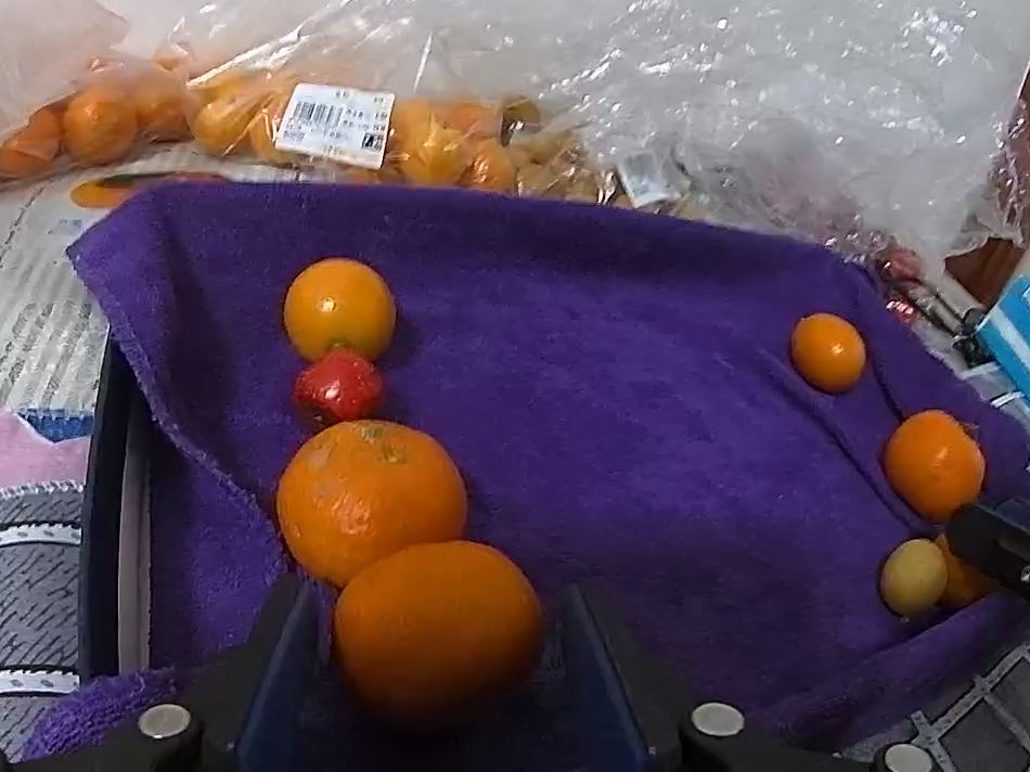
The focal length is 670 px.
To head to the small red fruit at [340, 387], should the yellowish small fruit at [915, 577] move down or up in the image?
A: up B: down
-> A
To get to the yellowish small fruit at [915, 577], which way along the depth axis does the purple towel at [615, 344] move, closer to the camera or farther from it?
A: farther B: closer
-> B
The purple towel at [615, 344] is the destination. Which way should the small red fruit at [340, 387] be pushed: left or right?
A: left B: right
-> B
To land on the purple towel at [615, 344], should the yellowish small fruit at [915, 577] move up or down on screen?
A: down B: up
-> B
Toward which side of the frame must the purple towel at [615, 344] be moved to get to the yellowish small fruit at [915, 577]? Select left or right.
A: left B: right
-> B
